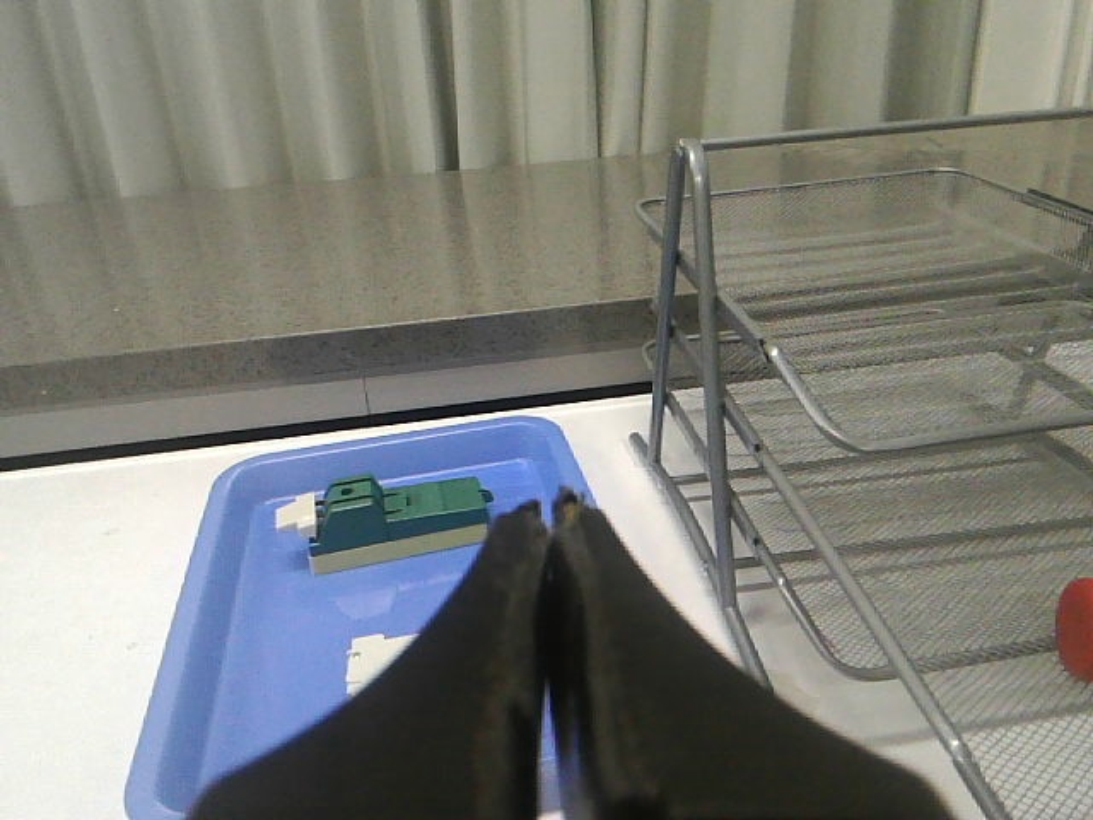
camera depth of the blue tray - 20 in.
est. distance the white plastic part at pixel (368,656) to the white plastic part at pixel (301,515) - 6 in.
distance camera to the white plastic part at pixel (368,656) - 17 in.
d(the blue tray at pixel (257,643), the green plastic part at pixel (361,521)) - 4 in.
